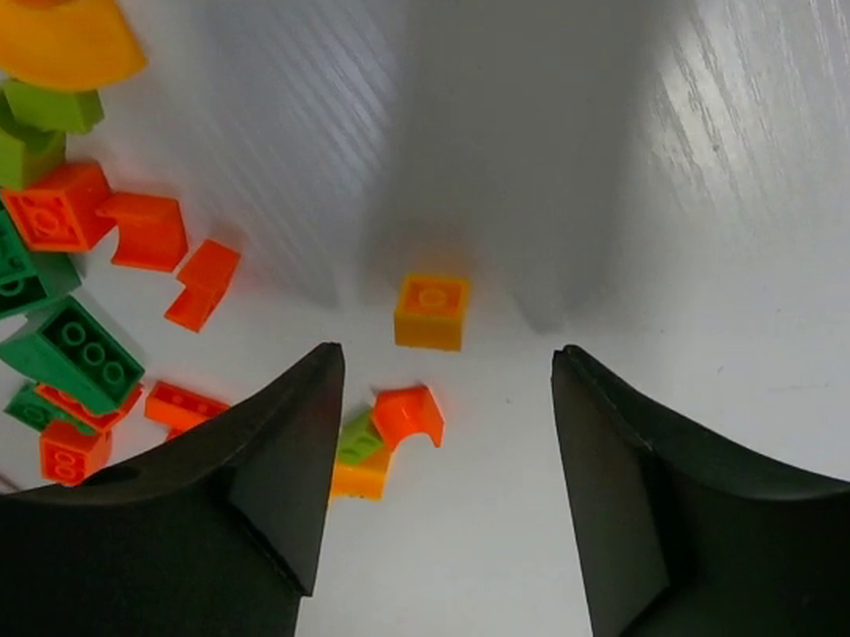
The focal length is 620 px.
object width the tiny orange plastic brick seen at [431, 312]: 0.016 meters
camera depth of the green brick seen at [38, 108]: 0.130 meters
the tiny orange plastic brick seen at [431, 312] z distance from camera: 0.143 meters
